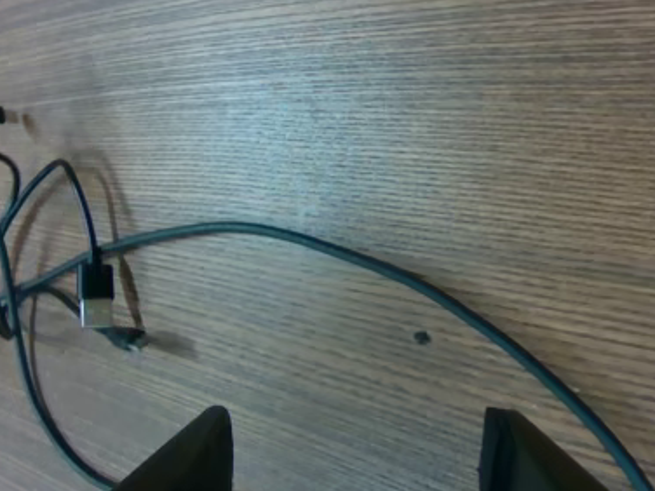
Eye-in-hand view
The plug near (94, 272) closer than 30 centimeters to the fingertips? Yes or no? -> yes
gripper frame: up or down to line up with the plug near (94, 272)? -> down
